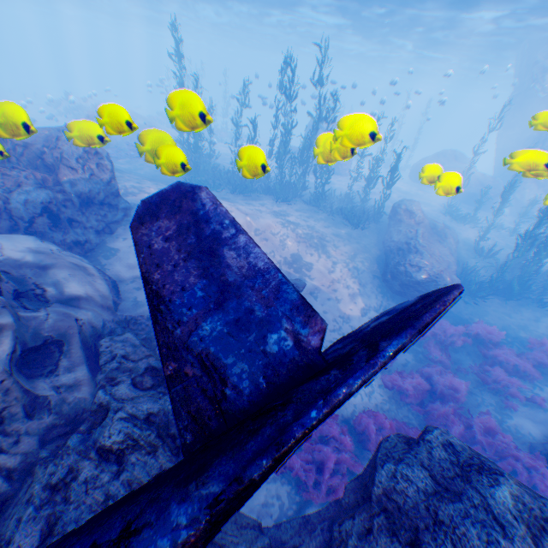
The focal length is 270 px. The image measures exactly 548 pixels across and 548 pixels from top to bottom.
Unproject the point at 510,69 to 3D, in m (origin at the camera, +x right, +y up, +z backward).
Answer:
(28.70, 24.76, -33.22)

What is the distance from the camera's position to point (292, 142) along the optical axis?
4394cm

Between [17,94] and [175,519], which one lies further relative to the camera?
[17,94]

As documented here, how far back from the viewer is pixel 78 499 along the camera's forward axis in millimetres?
2938

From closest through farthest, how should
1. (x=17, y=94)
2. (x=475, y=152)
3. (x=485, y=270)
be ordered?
1. (x=485, y=270)
2. (x=475, y=152)
3. (x=17, y=94)

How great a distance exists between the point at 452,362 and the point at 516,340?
3285 mm

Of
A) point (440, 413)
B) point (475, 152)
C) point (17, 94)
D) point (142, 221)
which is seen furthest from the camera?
point (17, 94)

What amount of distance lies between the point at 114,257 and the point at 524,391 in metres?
14.7

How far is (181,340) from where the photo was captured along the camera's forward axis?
8.34 feet

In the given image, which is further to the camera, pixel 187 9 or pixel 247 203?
pixel 187 9

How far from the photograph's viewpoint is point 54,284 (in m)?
5.93

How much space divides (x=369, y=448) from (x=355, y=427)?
569 millimetres

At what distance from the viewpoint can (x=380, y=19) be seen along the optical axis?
24266 mm

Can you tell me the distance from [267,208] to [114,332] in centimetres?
1171

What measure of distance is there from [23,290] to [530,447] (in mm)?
13224

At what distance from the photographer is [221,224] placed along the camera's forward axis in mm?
2883

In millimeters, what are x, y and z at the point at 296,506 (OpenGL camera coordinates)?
(517, -5299, -6246)

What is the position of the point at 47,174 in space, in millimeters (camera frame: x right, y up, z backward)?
(-7362, 3242, -8906)

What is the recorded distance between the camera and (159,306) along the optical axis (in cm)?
263

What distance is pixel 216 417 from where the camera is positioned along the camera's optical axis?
7.73 ft

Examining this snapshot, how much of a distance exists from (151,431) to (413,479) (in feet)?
11.0

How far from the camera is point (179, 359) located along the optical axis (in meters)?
2.49

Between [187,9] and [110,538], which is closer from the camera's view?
[110,538]
